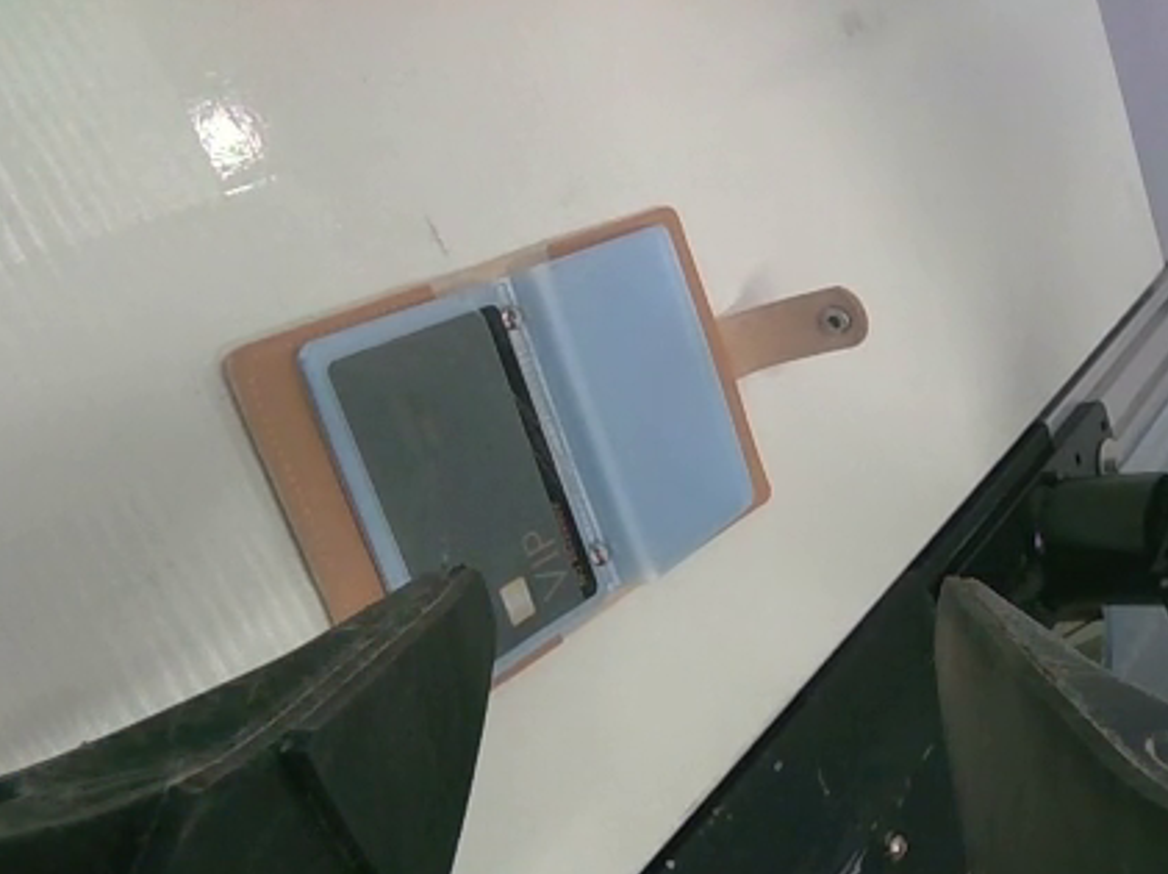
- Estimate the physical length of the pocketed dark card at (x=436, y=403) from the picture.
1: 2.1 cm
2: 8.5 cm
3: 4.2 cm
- 2
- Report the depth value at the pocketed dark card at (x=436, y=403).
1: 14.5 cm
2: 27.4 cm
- 2
